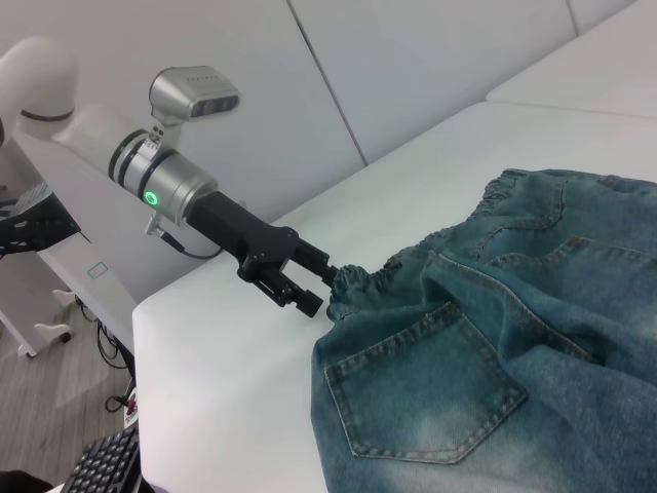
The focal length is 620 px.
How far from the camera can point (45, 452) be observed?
7.741 feet

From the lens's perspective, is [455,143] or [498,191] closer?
[498,191]

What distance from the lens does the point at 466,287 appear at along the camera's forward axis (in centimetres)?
46.1

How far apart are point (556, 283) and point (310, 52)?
0.53 m

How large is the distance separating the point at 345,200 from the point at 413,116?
0.611 feet

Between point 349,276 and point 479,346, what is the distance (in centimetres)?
15.9

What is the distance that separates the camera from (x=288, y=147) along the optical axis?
35.57 inches

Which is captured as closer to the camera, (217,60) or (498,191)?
(498,191)

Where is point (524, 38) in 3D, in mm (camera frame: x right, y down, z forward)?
(291, -323, 964)

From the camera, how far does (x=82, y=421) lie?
2446mm

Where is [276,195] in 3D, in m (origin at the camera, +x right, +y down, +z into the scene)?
(-0.087, -0.079, 0.925)

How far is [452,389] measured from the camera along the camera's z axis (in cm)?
43.7

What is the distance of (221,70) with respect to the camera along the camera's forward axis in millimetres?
833

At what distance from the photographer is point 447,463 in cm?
38.4

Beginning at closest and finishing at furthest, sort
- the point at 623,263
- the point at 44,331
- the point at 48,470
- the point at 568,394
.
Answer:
the point at 568,394, the point at 623,263, the point at 48,470, the point at 44,331

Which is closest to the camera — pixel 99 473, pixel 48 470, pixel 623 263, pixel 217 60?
pixel 623 263

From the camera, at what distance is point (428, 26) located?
0.91 meters

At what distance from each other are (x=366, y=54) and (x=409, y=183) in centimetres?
21.0

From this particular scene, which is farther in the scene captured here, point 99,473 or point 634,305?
point 99,473

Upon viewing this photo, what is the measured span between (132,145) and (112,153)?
2.0 cm

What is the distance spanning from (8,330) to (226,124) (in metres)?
3.42

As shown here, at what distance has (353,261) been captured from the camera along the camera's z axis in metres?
0.69

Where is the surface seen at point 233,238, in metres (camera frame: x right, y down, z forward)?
(-0.093, -0.009, 0.568)
